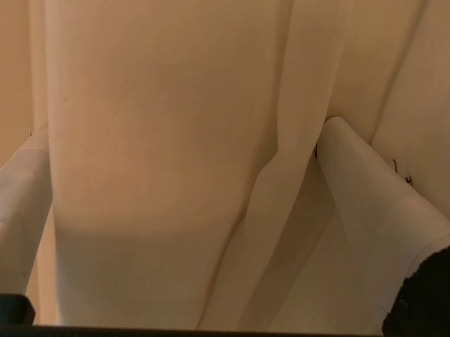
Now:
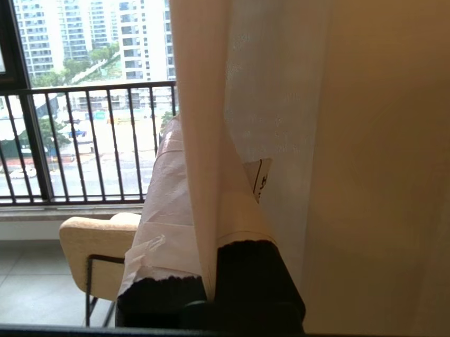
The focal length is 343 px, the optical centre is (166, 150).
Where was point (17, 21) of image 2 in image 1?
out of view
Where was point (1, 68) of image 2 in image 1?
out of view
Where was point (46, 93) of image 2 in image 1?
out of view
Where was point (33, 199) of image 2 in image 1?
out of view
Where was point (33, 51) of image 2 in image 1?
out of view
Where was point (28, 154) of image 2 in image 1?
out of view
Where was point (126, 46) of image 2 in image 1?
out of view
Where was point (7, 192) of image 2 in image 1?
out of view
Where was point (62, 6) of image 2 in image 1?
out of view
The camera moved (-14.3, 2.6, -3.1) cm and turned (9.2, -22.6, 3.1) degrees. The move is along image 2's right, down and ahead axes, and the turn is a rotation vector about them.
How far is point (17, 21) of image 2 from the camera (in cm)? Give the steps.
In image 1: out of view, so can't triangulate
Depth ≈ 187.2 cm
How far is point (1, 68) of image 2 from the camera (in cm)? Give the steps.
In image 1: out of view, so can't triangulate
Depth ≈ 197.3 cm
